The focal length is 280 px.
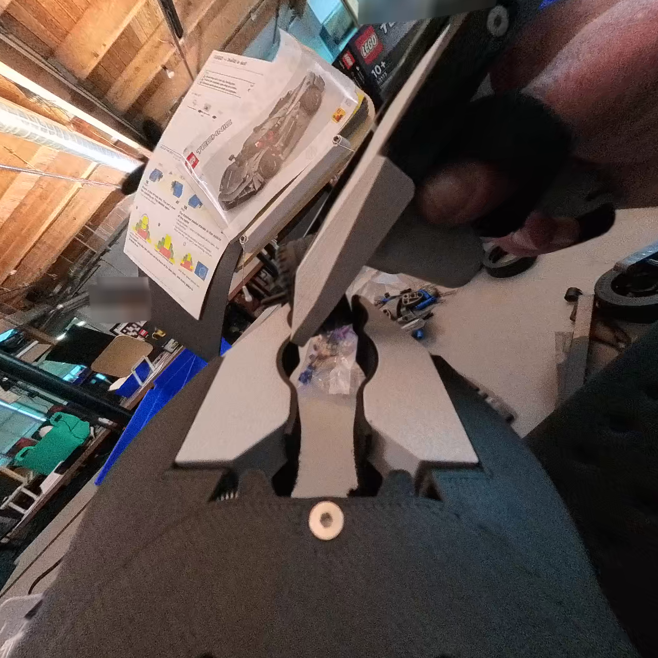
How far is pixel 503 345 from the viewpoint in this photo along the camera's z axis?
0.219m

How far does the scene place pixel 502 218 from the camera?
0.096 metres

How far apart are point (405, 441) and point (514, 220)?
0.085 metres

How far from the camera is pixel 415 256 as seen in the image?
0.098 metres

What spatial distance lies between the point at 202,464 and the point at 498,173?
0.113m

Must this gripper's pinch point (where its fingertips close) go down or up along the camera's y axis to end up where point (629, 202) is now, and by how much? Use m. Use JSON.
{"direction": "up", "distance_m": 0.034}

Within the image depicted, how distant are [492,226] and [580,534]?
135mm

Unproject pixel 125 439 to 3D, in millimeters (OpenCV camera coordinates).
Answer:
(-385, 209, 523)

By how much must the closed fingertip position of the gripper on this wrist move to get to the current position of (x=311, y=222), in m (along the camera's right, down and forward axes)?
(-0.033, -0.181, 0.355)

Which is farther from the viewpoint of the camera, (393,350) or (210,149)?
(210,149)

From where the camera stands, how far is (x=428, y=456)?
0.063 metres

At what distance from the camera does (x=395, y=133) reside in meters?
0.073

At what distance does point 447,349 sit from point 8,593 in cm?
115.4

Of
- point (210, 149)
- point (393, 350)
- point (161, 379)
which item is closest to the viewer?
point (393, 350)

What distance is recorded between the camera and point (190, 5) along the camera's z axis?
4.034 meters

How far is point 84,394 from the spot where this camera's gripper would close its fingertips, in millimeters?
1051

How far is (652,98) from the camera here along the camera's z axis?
0.251 feet

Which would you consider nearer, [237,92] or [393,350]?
[393,350]

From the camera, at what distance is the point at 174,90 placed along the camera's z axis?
16.348 ft

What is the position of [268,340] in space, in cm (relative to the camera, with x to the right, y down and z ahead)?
(-2.2, 0.4, 10.1)

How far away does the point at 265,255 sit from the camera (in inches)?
59.10

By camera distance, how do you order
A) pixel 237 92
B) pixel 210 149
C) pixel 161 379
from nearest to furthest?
pixel 210 149 → pixel 237 92 → pixel 161 379

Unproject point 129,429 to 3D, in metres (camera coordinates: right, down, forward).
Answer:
(-0.391, 0.198, 0.541)

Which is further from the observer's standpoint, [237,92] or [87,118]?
[87,118]

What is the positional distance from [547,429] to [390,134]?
0.166 meters

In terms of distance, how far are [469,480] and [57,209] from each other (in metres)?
6.717

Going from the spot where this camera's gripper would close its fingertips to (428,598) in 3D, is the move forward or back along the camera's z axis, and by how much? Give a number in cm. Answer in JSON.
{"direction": "back", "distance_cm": 11.1}
